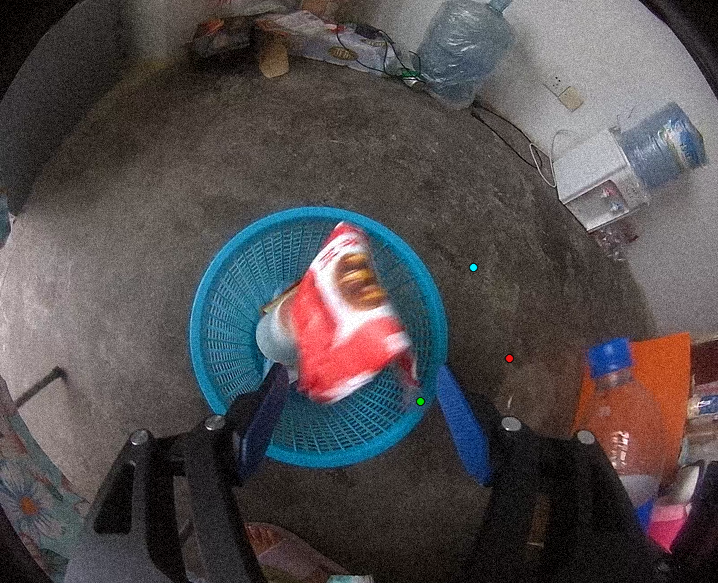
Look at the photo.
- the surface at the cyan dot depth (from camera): 59 centimeters
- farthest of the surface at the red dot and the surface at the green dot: the surface at the red dot
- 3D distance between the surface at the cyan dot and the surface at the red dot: 24 centimeters
